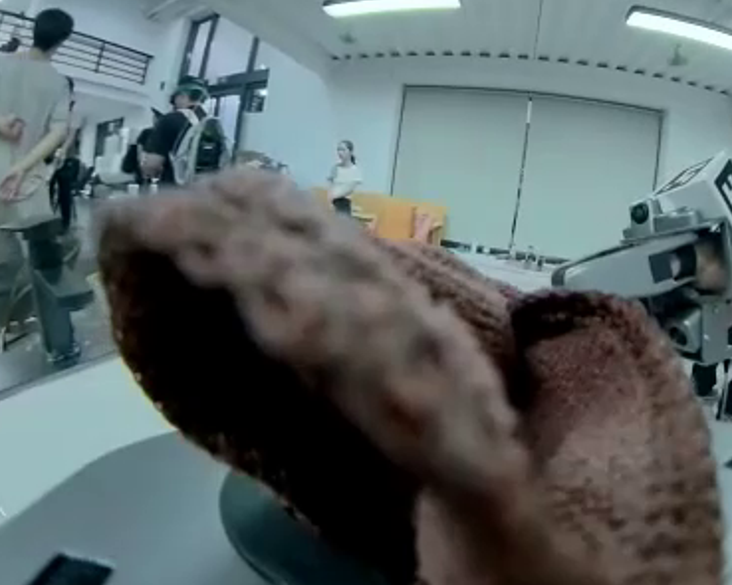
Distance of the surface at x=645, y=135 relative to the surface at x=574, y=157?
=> about 1.00 metres
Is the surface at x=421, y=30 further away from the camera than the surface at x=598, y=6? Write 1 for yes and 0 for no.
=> 1
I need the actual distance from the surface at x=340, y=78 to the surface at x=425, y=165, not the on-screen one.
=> about 1.91 metres
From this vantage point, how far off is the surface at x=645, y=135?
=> about 2.31 metres
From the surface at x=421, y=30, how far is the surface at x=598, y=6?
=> about 1.89 metres
